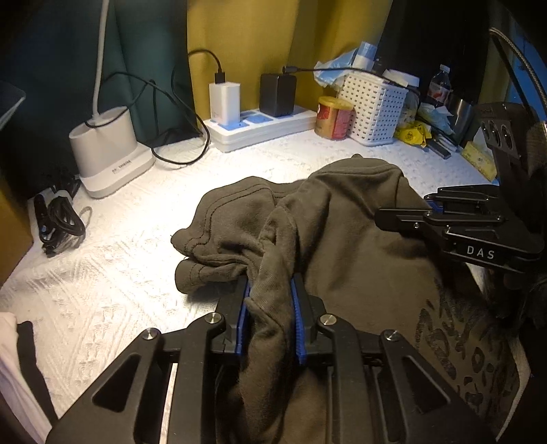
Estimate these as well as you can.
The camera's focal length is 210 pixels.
I want to know how far the spot at [282, 52] is from the camera.
(A) 15.0 cm
(B) 9.7 cm
(C) 23.3 cm
=> C
whether the spot at [224, 122] is farther from the viewer than the spot at [149, 301]
(A) Yes
(B) No
=> A
Range to the spot at [152, 101]?
(A) 65.5 cm
(B) 37.8 cm
(C) 12.5 cm
(D) 21.8 cm
=> D
I need the depth offset of the spot at [430, 175] relative to the spot at [319, 339], please.
(A) 20.5 cm
(B) 10.1 cm
=> A
Guess how far the spot at [303, 317] is from the lens.
(A) 5.2 cm
(B) 7.6 cm
=> B
